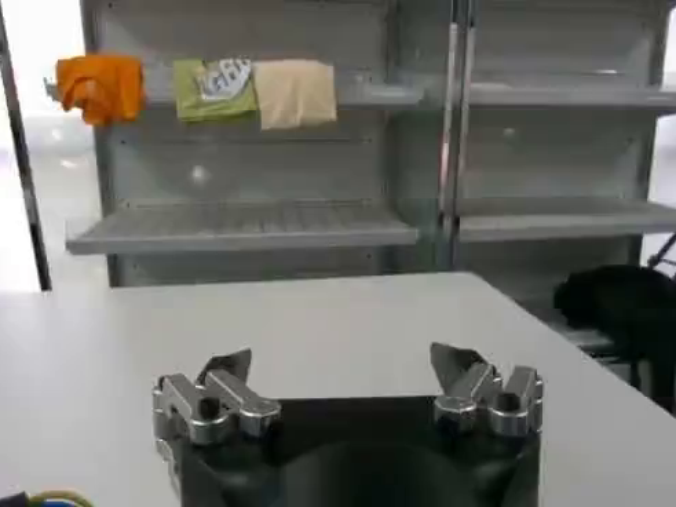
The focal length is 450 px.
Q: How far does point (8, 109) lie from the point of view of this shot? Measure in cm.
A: about 89.9 cm
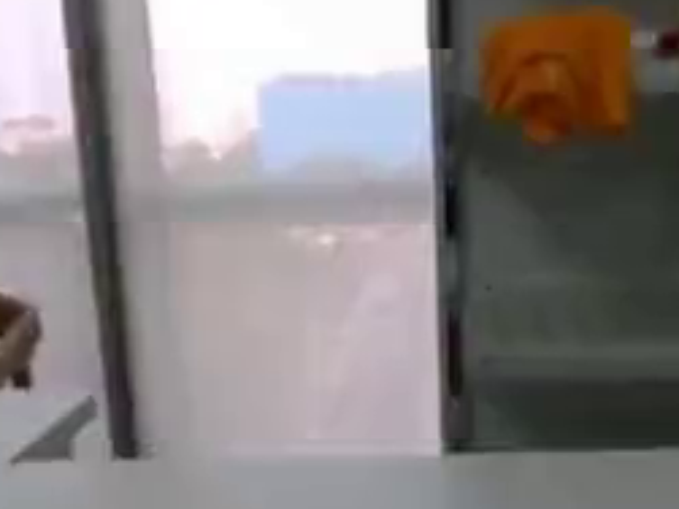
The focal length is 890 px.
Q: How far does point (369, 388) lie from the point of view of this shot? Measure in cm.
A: about 179.9 cm
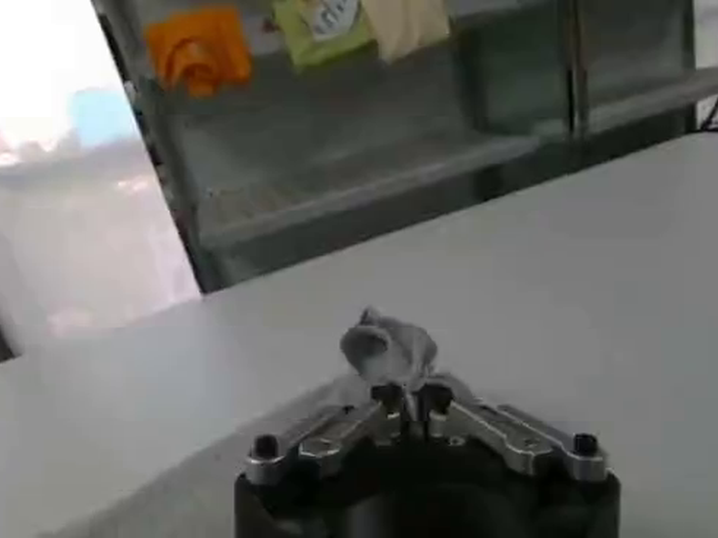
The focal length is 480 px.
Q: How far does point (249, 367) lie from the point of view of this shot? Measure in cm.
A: about 39.5 cm
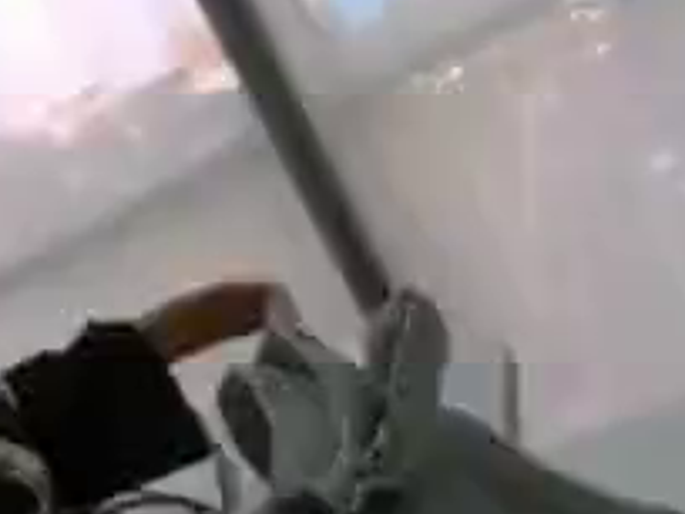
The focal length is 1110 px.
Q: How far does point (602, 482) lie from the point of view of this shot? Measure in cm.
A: about 58.2 cm
